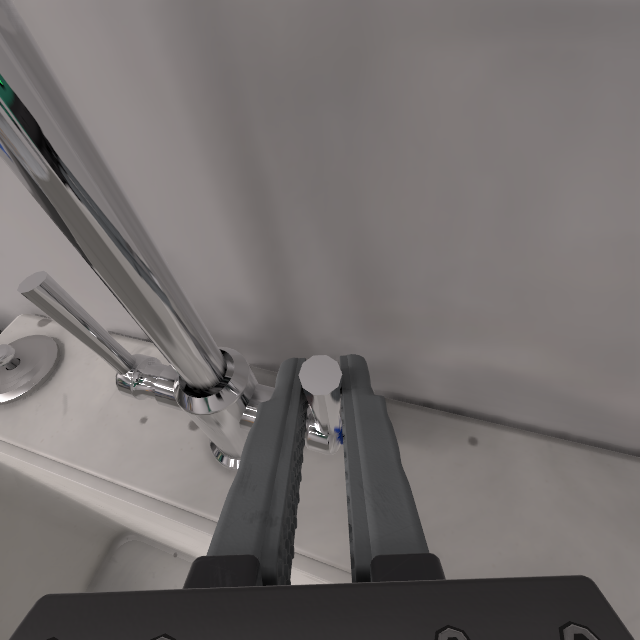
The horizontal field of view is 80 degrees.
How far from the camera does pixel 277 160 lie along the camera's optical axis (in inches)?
5.90

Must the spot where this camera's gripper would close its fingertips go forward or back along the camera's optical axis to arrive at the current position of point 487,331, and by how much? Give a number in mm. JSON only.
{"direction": "forward", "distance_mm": 22}

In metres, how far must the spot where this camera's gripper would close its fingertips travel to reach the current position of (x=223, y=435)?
0.084

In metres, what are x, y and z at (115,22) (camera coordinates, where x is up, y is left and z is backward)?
(0.100, 0.069, -0.128)

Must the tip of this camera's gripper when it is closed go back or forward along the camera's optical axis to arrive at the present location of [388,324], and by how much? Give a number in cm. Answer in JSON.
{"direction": "forward", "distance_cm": 4.3}

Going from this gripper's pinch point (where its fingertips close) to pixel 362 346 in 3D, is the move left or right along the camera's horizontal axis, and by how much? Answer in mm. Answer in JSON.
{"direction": "right", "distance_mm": 25}

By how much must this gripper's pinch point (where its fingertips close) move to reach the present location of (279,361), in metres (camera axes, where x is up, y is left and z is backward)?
(-0.008, 0.033, -0.121)

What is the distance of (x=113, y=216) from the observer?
116mm

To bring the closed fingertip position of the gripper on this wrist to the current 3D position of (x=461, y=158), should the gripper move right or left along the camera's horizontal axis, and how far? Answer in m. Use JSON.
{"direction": "right", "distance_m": 0.045}

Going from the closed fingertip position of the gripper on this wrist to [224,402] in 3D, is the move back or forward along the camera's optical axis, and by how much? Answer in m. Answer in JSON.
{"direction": "forward", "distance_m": 0.026}

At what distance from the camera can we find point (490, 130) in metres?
0.117

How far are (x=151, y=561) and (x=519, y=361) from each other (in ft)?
1.754

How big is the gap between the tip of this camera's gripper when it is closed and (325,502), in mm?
107

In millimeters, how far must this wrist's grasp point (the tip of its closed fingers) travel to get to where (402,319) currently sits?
60

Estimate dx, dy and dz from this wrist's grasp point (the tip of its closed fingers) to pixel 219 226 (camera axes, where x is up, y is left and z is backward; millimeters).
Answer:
(71, 52, -24)

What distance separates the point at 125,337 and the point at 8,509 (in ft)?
0.758

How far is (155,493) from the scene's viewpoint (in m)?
0.246

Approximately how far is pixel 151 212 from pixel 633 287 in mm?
219

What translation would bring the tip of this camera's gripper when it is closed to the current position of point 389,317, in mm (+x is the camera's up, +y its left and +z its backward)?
(25, -36, -38)

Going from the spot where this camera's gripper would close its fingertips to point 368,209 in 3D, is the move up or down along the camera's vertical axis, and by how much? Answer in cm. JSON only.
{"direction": "up", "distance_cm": 6.9}
